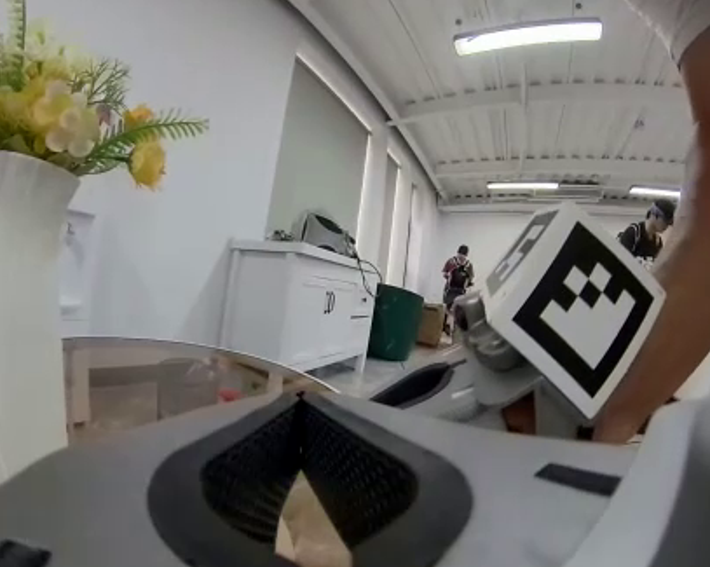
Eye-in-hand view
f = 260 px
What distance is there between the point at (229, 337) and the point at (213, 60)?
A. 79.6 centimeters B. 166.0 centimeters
B
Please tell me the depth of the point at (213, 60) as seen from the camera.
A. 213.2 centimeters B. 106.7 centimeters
B
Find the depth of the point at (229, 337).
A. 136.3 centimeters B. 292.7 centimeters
A
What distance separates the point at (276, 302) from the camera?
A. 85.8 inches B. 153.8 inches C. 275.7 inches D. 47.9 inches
D
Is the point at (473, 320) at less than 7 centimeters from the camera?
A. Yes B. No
B
